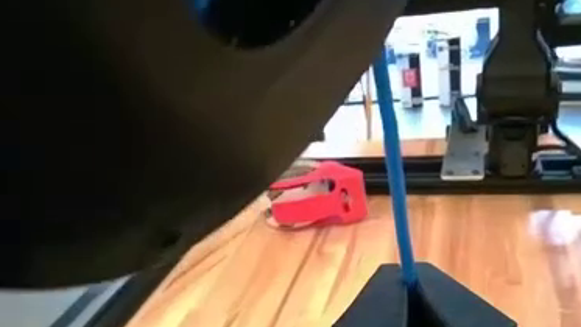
Compute the depth of the surface at 443,200 in camera coordinates. Reply in plain English.

Depth: 50.5 cm.

Am I right that the surface at 259,288 is closer to the camera than the surface at 492,295, or not?

No.

What distance separates the surface at 326,229 from the camera? Reply in plain English.

The depth is 49.8 cm.

depth from camera for the surface at 267,240
Reply in plain English.

50.0 cm or so.

Where along the depth axis is the surface at 264,262, counting from the camera? Reply in plain English.

Estimated at 47.0 cm.

Distance between the surface at 259,288 and the surface at 264,262 please
Reply in plain English.

Close to 3.7 cm.

Say the depth of the surface at 528,253. Reply in plain English.

I'd say 40.9 cm.

